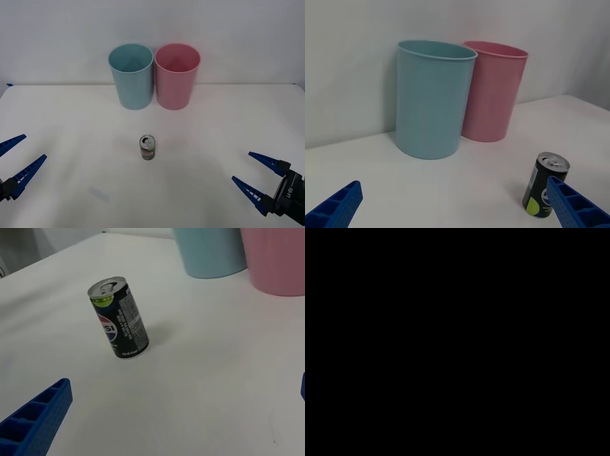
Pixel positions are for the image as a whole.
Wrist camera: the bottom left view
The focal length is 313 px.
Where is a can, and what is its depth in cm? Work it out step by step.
Position in the image: (118, 318)
Opposite edges: (103, 279), (137, 355)
Size in the image = sqrt((137 - 103)**2 + (355 - 279)**2) = 83 px
Physical size ~ 11.3 cm
Depth = focal length * physical size / size in the image = 313 * 11.3 / 83 = 42.6 cm
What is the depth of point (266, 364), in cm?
35.4
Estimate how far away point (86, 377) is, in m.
0.41
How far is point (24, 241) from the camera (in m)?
1.95
